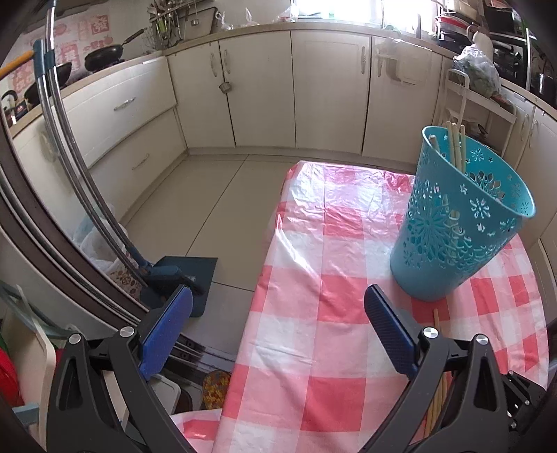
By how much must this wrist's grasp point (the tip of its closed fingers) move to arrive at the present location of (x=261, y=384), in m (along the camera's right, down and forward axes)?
(-0.014, 0.107, 0.024)

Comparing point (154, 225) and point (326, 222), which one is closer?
point (326, 222)

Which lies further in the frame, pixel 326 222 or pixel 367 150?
pixel 367 150

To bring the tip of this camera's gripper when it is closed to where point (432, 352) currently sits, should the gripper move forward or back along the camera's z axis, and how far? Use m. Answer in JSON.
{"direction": "back", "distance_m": 0.081}

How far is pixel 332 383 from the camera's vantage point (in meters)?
0.152

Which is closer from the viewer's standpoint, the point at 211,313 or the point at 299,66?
the point at 211,313

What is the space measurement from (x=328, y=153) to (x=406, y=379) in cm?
116.1

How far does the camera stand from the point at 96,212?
331mm

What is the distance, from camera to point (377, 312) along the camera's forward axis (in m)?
0.091

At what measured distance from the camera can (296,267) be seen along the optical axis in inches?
9.47

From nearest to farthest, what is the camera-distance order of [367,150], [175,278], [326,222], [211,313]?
[326,222] < [175,278] < [211,313] < [367,150]

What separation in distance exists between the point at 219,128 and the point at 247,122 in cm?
18.7

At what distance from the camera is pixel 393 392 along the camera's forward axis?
134mm

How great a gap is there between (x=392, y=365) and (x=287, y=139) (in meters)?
1.163

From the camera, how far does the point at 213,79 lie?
3.013ft

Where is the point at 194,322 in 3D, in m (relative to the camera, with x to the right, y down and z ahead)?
(-0.272, 0.316, 0.622)

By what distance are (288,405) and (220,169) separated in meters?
1.217

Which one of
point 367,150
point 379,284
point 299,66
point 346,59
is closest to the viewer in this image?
point 379,284

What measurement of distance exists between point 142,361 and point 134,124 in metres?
1.132

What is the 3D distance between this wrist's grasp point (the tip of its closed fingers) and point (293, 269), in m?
0.110

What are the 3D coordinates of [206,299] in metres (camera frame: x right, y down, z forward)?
(-0.238, 0.244, 0.665)

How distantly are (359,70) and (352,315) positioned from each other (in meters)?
1.027

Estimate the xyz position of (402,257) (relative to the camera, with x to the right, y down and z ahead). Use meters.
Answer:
(0.134, 0.033, 0.200)

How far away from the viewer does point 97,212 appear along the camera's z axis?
33.4cm

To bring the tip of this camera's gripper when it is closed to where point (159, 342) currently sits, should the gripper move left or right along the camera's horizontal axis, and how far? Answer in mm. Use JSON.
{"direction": "left", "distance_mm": 48}

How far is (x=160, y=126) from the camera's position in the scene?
3.293 ft

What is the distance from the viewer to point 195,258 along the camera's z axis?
77.9cm
